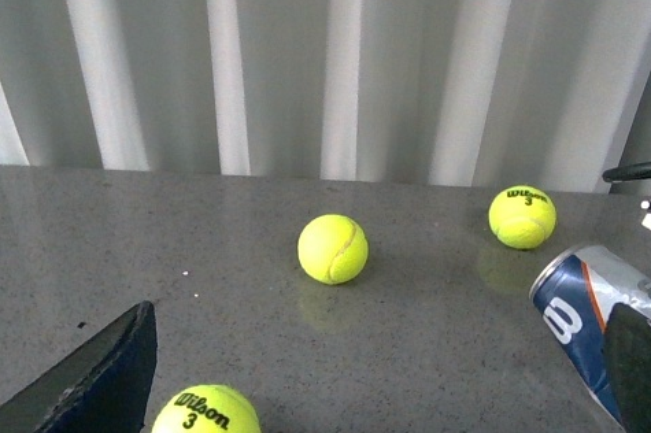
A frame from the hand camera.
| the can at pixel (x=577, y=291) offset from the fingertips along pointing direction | 8.2 inches |
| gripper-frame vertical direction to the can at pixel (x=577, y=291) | down |
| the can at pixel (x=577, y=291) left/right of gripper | right |
